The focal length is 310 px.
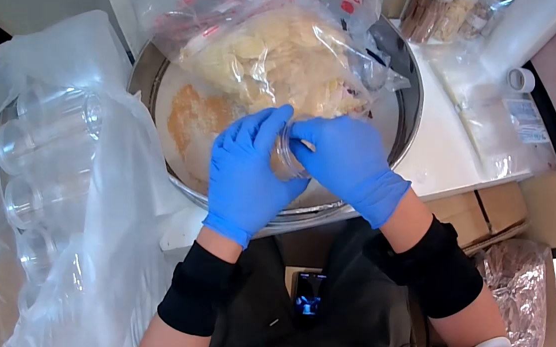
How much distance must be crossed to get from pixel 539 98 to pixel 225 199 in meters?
0.688

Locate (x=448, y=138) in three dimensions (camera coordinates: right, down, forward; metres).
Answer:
(0.304, -0.073, 0.491)

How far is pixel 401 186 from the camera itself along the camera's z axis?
288mm

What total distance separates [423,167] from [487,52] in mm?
360

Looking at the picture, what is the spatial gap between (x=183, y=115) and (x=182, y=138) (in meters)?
0.042

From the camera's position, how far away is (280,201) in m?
0.334

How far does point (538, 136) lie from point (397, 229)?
51.5 cm

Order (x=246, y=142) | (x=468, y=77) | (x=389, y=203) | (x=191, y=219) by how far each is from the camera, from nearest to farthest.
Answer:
1. (x=389, y=203)
2. (x=246, y=142)
3. (x=191, y=219)
4. (x=468, y=77)

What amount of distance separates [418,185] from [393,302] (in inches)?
8.03

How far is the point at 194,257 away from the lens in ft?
1.012

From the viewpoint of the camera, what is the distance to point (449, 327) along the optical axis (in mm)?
274

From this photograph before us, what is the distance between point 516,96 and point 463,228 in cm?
33.7

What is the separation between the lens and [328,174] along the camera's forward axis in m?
0.308

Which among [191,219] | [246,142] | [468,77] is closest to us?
[246,142]

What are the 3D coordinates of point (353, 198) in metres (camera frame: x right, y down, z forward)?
(0.074, 0.024, 0.298)

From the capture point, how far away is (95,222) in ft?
0.915

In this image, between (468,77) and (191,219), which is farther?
(468,77)

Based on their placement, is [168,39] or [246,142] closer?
[246,142]

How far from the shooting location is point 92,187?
28.6 centimetres

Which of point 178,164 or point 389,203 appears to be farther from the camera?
point 178,164

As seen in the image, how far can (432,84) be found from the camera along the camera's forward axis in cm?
53.2

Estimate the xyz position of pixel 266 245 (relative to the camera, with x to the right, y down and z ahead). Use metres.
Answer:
(-0.023, 0.143, 0.600)

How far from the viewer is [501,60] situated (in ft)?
1.712
